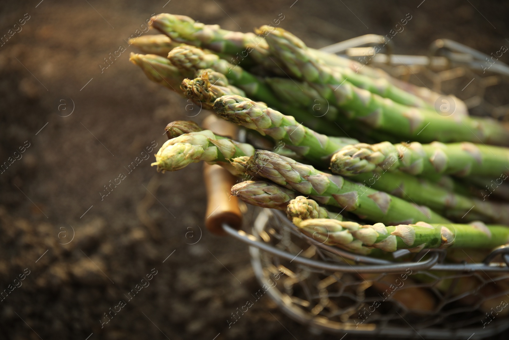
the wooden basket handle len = 77 mm
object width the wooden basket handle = 19 mm
